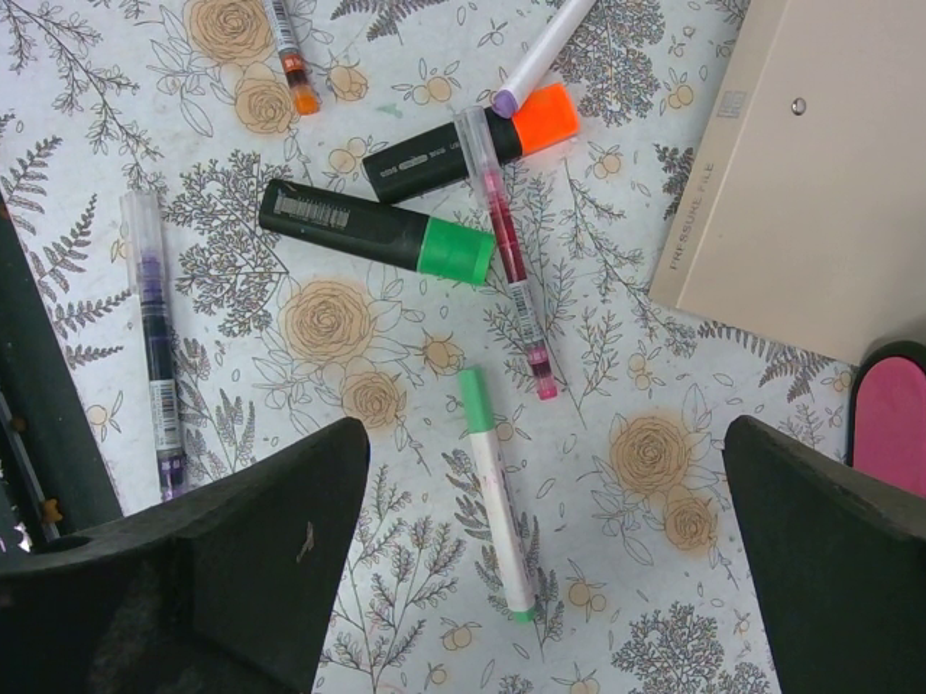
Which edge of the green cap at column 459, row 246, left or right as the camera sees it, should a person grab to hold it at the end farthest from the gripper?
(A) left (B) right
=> (A) left
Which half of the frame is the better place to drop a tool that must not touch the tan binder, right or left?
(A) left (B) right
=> (A) left
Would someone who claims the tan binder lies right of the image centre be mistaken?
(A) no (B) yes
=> (A) no
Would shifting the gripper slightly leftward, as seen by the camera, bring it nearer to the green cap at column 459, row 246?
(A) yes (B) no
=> (A) yes
